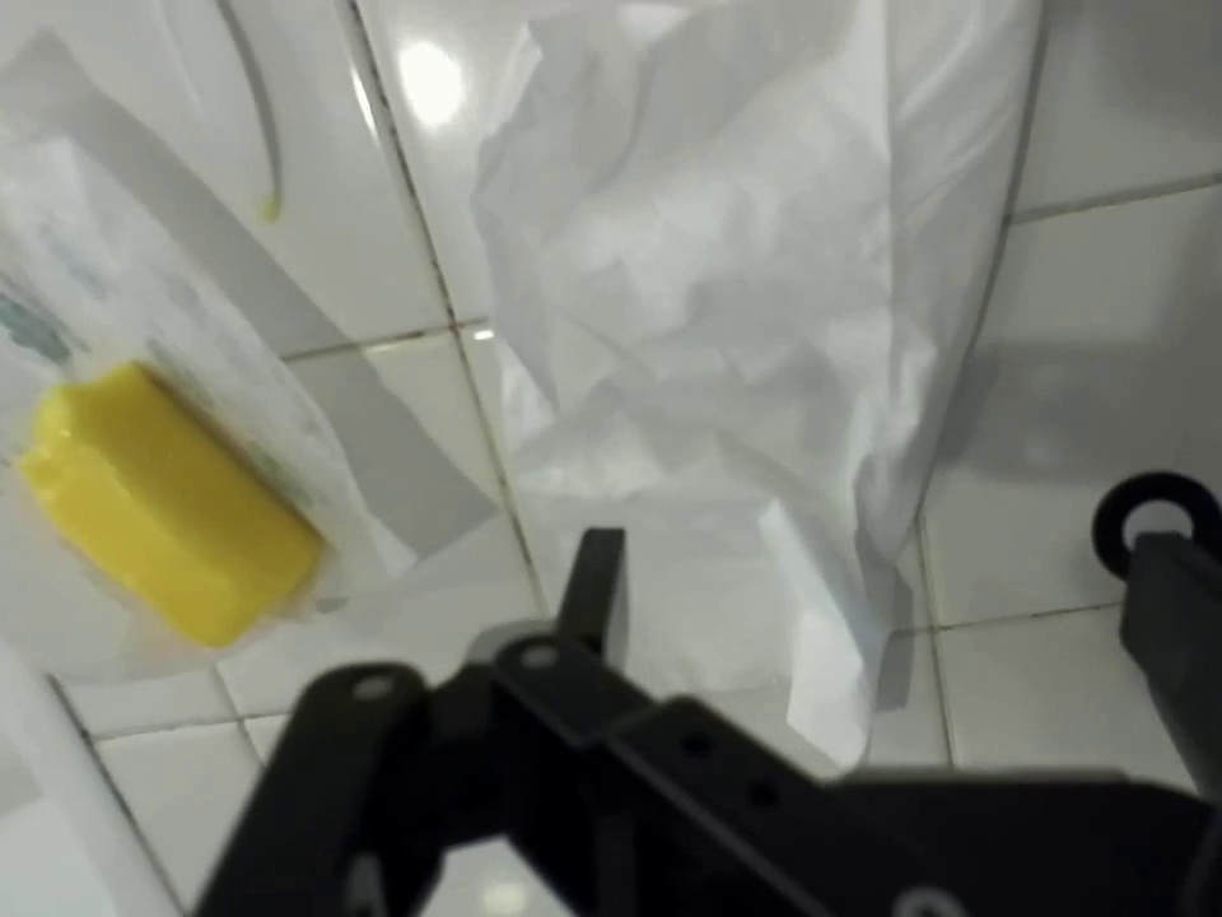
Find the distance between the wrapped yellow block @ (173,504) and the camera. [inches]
9.5 inches
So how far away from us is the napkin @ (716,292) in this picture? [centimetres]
22.6 centimetres
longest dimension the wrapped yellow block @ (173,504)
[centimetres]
7.7 centimetres
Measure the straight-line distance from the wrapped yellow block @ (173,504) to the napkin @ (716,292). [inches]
5.9 inches
